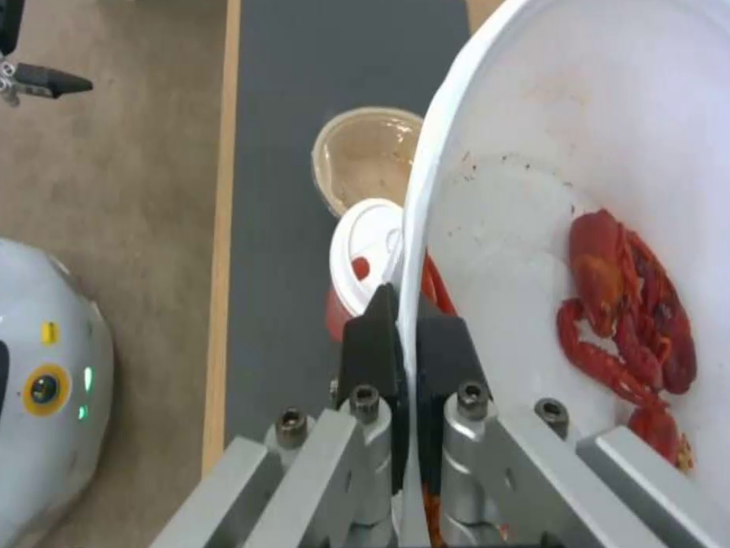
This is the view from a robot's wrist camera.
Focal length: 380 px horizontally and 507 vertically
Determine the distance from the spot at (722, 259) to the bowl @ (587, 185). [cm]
6.8 centimeters or so.
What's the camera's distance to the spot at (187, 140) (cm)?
Around 134.1 centimeters.
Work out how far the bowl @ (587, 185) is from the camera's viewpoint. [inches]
Roughly 7.8 inches from the viewpoint.
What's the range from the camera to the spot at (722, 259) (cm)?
Around 18.6 centimeters.
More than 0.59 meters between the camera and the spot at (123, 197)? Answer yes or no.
yes
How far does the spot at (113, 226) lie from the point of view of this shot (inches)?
About 48.1 inches.
